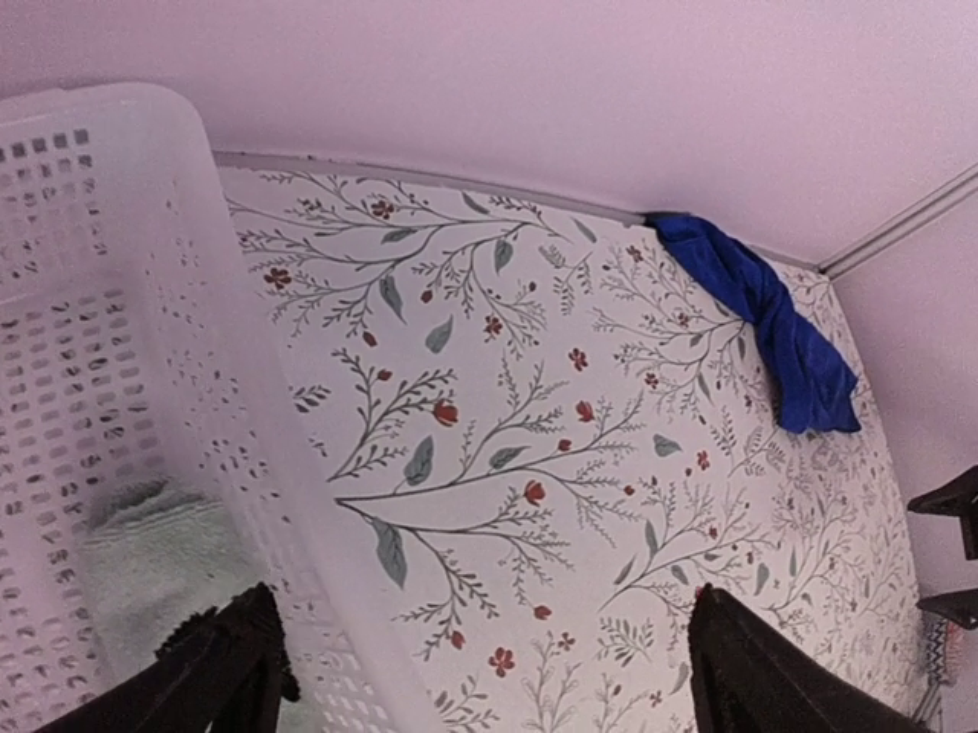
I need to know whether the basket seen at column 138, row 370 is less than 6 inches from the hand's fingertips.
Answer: Nope.
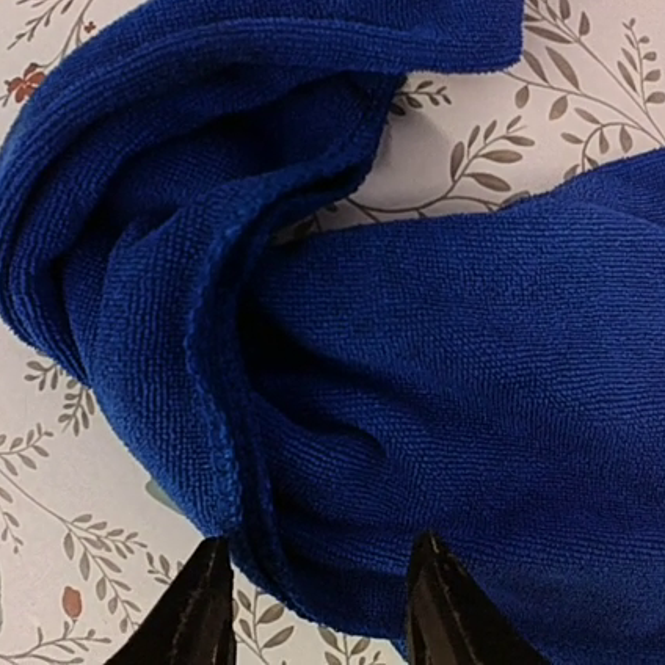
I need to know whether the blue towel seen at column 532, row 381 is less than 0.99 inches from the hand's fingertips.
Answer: Nope.
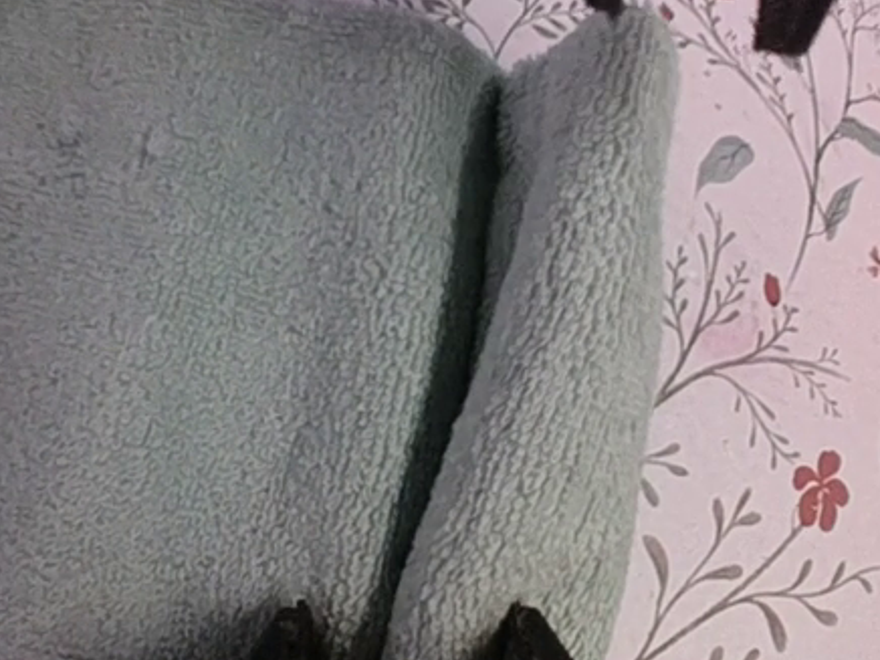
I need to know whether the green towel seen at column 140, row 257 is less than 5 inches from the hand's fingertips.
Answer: Yep.
